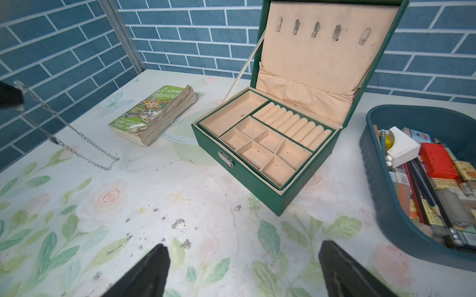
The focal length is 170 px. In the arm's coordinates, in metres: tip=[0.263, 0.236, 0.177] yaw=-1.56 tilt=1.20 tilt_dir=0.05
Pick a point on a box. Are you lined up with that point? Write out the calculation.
Box: at (319, 48)
Going straight down, the gripper lands at: (254, 287)
Error right in the picture ≈ 0.143 m
Error up in the picture ≈ 0.315 m
Picture right, in the arm's axes = (cos(yaw), sin(yaw)) = (cos(-1.56), sin(-1.56)) = (0.011, -1.000)
Picture up, in the arm's axes = (-sin(yaw), cos(yaw)) = (1.000, 0.011)
Move = error right × picture right + error up × picture up = 0.143 × (0.011, -1.000) + 0.315 × (1.000, 0.011) = (0.317, -0.140) m
Target = tip + move = (0.263, 0.236) + (0.317, -0.140) = (0.580, 0.096) m
Length of the move = √(0.317² + (-0.140)²) = 0.347 m
Lined up (within 0.02 m)? 0.347 ≥ 0.02, so no
